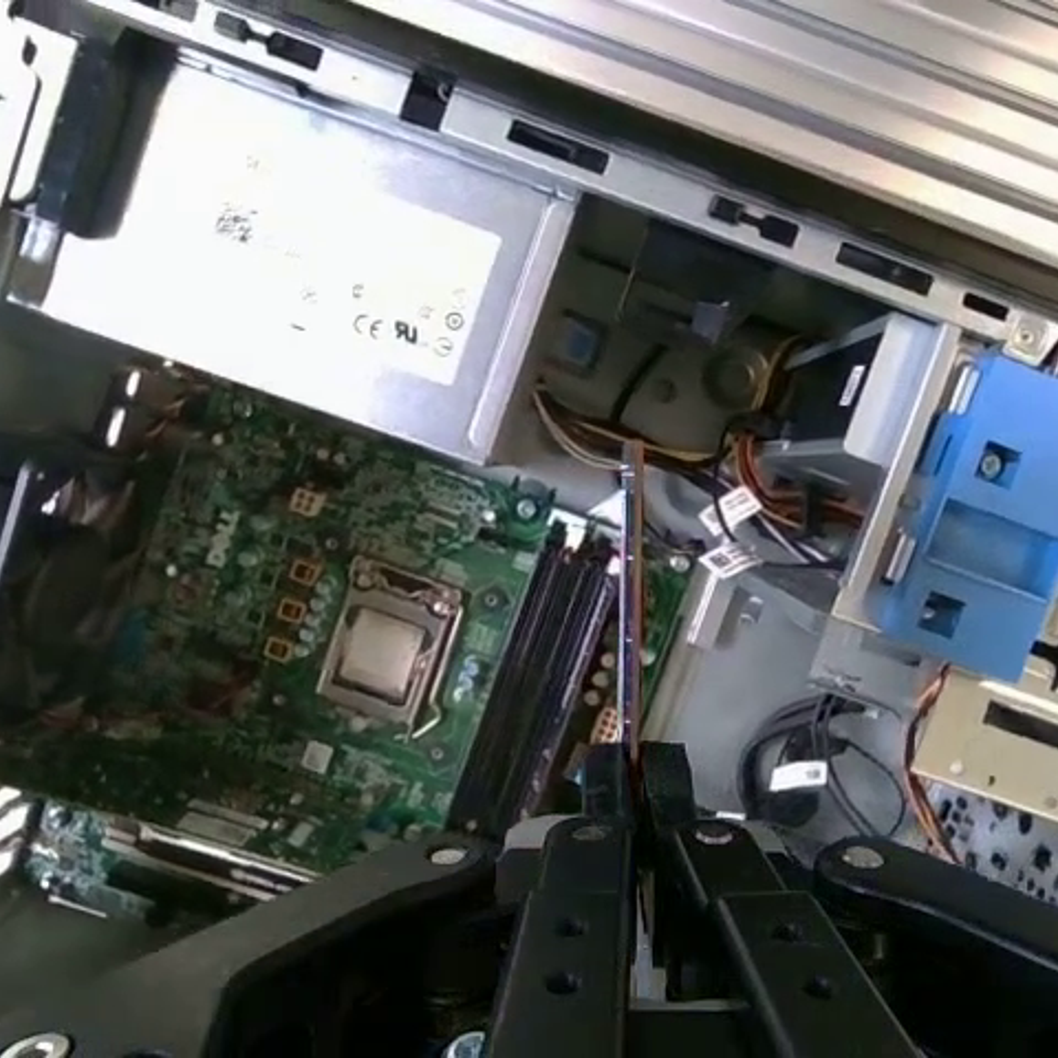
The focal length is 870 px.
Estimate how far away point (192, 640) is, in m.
0.39
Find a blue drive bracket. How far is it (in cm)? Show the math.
Location: (1012, 463)
Endpoints: (941, 655), (1045, 376)
Size in the image = √((1045 - 941)² + (655 - 376)²) = 298 px
Actual size ≈ 8.0 cm
Distance = focal length · actual size / size in the image = 870 · 8.0 / 298 = 23.4 cm
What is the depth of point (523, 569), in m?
0.39
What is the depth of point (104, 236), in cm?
23.6
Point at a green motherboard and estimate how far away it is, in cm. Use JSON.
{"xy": [331, 583], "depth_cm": 38.8}
